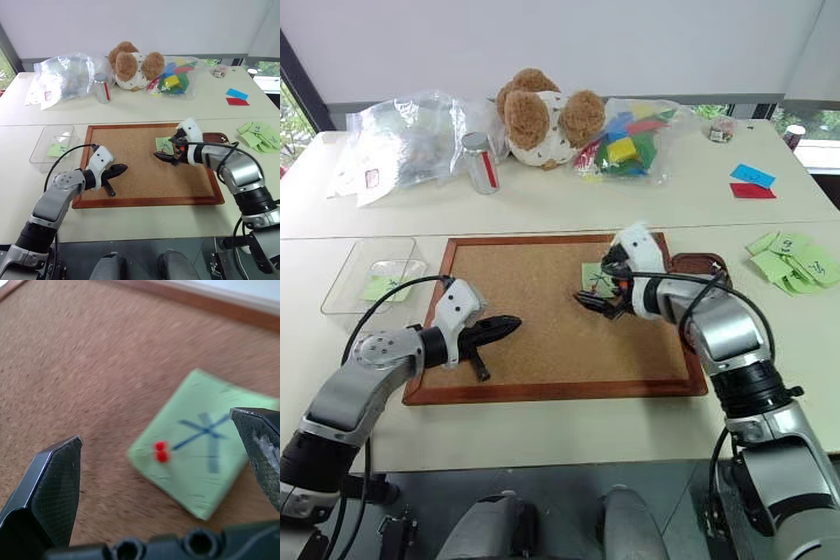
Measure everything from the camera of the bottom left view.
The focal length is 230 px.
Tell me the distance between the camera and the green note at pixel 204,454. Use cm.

From the viewpoint of this photo, the green note at pixel 204,454 is 12.7 cm away.

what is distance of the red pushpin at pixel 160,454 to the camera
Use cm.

The distance from the camera to the red pushpin at pixel 160,454 is 12.9 cm.

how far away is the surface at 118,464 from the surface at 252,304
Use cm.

The distance of the surface at 252,304 from the surface at 118,464 is about 16.1 cm.

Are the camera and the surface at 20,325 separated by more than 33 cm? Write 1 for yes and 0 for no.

0

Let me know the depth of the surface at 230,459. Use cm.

Relative to the camera, the surface at 230,459 sits at a depth of 12.4 cm.

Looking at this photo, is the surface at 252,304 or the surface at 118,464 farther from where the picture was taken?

Between the surface at 118,464 and the surface at 252,304, the one that lies farther from the camera is the surface at 252,304.

